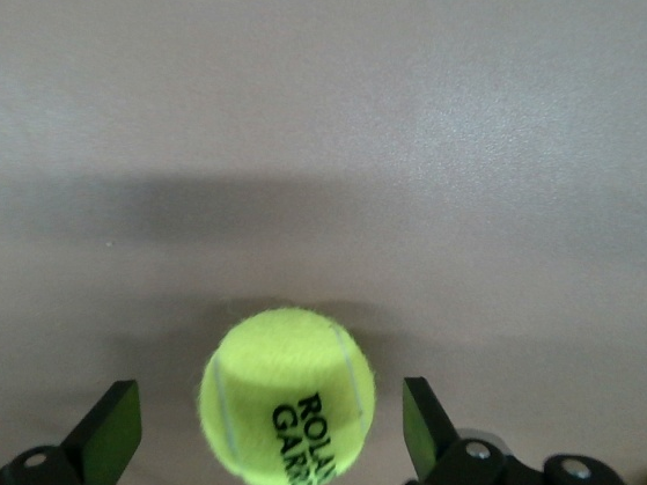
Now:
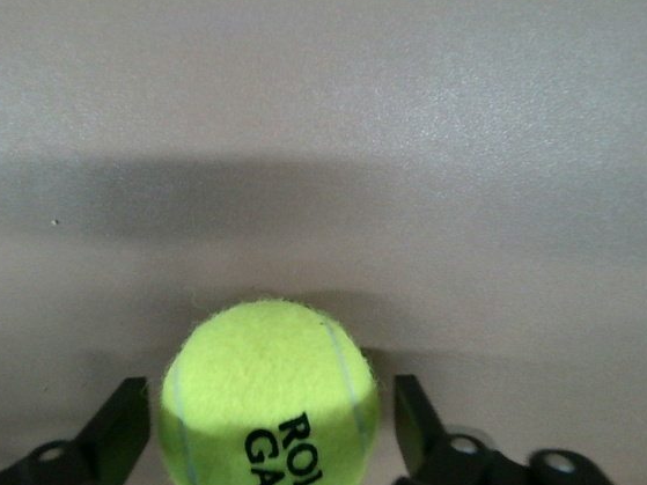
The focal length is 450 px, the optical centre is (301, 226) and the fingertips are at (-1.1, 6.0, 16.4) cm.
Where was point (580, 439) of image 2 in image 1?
[567, 424]
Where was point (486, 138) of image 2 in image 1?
[482, 150]
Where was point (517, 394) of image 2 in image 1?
[507, 383]
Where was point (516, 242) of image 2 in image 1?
[508, 246]
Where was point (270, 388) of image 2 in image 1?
[291, 374]
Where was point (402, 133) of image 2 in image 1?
[404, 149]
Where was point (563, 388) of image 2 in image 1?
[551, 378]
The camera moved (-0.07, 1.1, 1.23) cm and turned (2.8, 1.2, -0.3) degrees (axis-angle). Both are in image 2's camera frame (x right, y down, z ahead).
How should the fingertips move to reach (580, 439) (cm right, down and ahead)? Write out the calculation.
In image 1: (567, 424)
Lens distortion: small
With the camera's turn undone = (567, 424) rotated by (-2.8, -1.2, 0.3) degrees = (559, 450)
Parallax in x = 559 - 580 = -21 px
Pixels from centre = 559 - 301 = 258 px
Depth = (focal length × move right - pixels from centre × move ahead) / parallax = (450 × (-0.07) - 258 × 1.23) / (-21) = (-31.5 - 317.34) / (-21) = -348.84 / (-21) = 16.6 cm
Right of the camera ≈ 10.5 cm
Down from the camera ≈ 8.0 cm
From the fingertips = (right, down, depth) - fingertips = (10.5, 8.0, 16.6) - (-1.1, 6.0, 16.4) = (11.6, 2.0, 0.2) cm
Between the fingers? no
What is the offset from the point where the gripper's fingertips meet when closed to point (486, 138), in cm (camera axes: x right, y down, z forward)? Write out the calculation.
In image 1: (482, 150)
Lens distortion: small
With the camera's turn undone = (482, 150) rotated by (-2.8, -1.2, 0.3) degrees = (470, 174)
Parallax in y = 174 - 138 = 36 px
Pixels from centre = 174 - 226 = -52 px
Depth = (focal length × move down - pixels from centre × move ahead) / parallax = (450 × 1.1 - (-52) × 1.23) / 36 = (495 - (-63.96)) / 36 = 558.96 / 36 = 15.5 cm
Right of the camera = (x - centre x) × depth / focal length = (486 - 301) × 15.5 / 450 = 6.4 cm
Down from the camera = (y - centre y) × depth / focal length = (138 - 226) × 15.5 / 450 = -3.0 cm
From the fingertips = (right, down, depth) - fingertips = (6.4, -3.0, 15.5) - (-1.1, 6.0, 16.4) = (7.5, -9.0, -0.9) cm
Between the fingers? no
